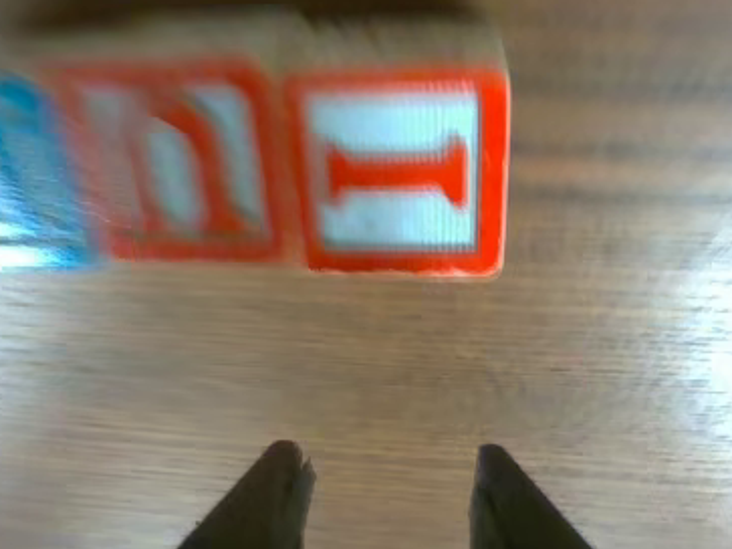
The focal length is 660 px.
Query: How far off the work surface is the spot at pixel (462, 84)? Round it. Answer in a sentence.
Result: Measured up from the work surface, the spot at pixel (462, 84) is at 0.03 m.
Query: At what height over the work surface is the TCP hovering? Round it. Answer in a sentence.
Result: The tool tip's height over the work surface is 0.05 m.
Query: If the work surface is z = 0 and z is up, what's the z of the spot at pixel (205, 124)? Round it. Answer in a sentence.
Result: Relative to the work surface, the height of the spot at pixel (205, 124) is 0.03 m.
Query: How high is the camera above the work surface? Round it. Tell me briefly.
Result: The lens's height over the work surface is 0.11 m.
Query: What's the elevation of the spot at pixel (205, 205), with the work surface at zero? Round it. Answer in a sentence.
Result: The spot at pixel (205, 205) is 0.03 m above the work surface.
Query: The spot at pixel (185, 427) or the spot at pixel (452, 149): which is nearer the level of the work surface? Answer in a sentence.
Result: Of the spot at pixel (185, 427) and the spot at pixel (452, 149), the spot at pixel (185, 427) is lower.
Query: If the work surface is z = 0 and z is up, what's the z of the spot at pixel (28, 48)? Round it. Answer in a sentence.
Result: Relative to the work surface, the height of the spot at pixel (28, 48) is 0.00 m.
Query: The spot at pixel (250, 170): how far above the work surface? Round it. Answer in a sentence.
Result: Measured up from the work surface, the spot at pixel (250, 170) is at 0.03 m.
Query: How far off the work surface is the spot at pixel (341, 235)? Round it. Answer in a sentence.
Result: The spot at pixel (341, 235) is 0.03 m above the work surface.
